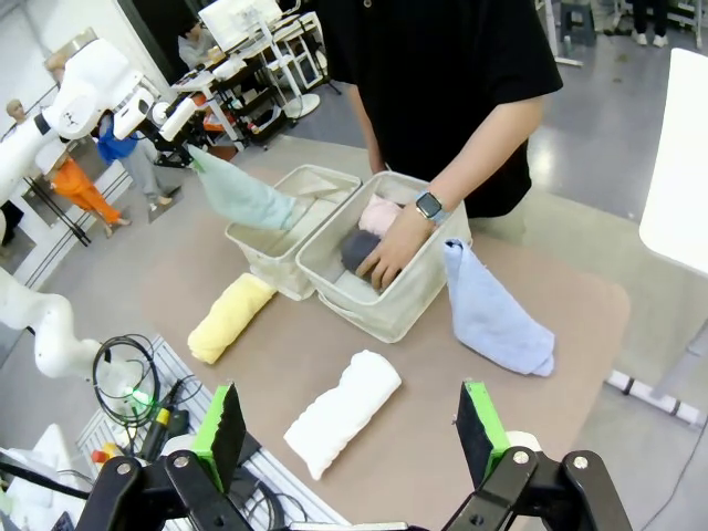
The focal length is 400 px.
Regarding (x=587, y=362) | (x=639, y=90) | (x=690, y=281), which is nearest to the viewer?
(x=587, y=362)

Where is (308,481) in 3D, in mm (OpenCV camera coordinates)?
(-78, 356, 622)

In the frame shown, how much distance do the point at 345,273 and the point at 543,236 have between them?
54.75 inches

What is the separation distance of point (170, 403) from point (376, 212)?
75.4 centimetres

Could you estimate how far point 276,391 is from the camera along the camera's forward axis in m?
0.76

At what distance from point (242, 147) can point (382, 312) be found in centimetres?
313.4

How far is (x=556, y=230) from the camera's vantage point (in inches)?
72.43

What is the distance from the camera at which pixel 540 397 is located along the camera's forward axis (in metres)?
0.58

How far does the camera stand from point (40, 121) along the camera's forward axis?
0.52 m

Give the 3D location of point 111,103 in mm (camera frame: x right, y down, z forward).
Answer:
(-415, -290, 559)

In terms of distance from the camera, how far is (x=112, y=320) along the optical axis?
2.56m

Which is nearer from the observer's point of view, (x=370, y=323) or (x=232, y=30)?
(x=370, y=323)

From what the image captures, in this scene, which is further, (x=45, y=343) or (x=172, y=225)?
(x=172, y=225)

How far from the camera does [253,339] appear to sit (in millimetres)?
854

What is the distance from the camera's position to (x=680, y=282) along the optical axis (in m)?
1.42

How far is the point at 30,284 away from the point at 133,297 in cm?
177.9

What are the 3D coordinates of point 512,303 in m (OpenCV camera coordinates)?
(0.245, 0.048, 0.590)

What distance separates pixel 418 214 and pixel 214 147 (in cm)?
337.0

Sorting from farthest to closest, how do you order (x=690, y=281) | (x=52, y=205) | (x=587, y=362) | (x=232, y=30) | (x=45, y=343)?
1. (x=52, y=205)
2. (x=232, y=30)
3. (x=690, y=281)
4. (x=45, y=343)
5. (x=587, y=362)

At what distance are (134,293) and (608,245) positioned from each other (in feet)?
9.88

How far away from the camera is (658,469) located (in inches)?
41.92

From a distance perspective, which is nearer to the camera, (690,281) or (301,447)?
(301,447)

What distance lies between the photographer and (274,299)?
901 millimetres
